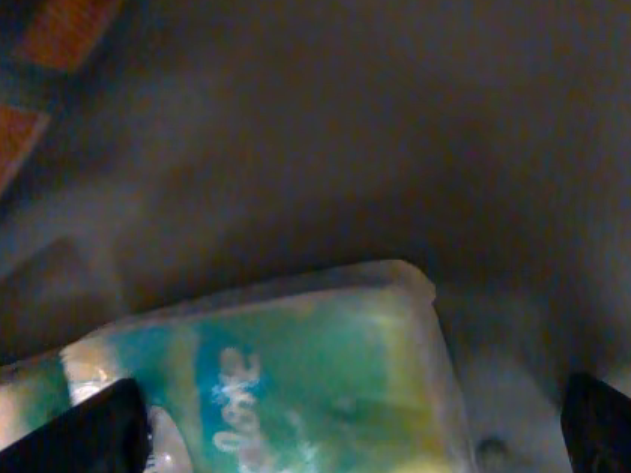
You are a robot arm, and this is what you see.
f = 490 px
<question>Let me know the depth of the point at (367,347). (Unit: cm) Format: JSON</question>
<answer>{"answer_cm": 8.6}</answer>
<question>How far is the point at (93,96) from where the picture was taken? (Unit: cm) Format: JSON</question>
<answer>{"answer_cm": 11.0}</answer>
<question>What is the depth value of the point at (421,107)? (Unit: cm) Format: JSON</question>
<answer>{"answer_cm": 9.1}</answer>
